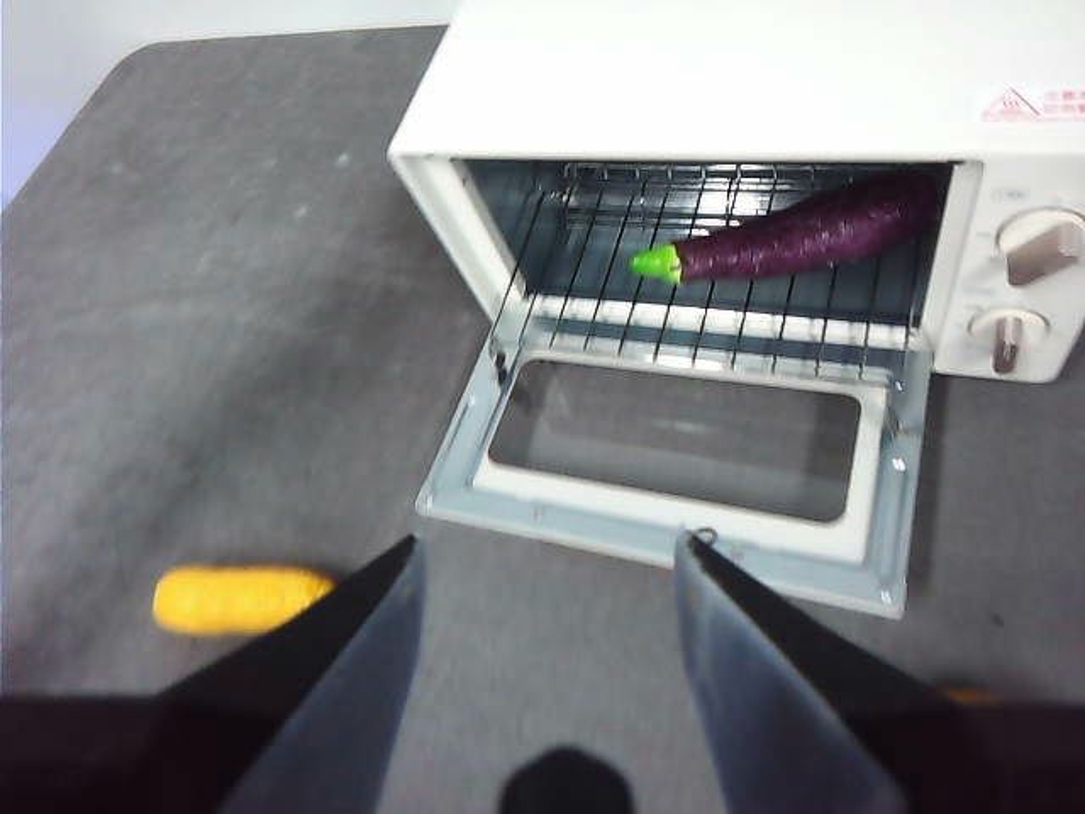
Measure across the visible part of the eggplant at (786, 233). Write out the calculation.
Actual size ~ 3.5 cm
Endpoints: (780, 211), (798, 271)
Apparent size = sqrt((798 - 780)**2 + (271 - 211)**2) = 63 px
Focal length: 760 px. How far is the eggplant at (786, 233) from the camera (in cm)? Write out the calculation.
Distance from the camera = focal length * actual size / apparent size = 760 * 3.5 / 63 = 42.2 cm
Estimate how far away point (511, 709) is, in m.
0.458
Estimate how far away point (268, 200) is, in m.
0.751
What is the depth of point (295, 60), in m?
0.859
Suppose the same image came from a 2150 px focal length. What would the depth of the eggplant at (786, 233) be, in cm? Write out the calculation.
Distance from the camera = focal length * actual size / apparent size = 2150 * 3.5 / 63 = 119.4 cm
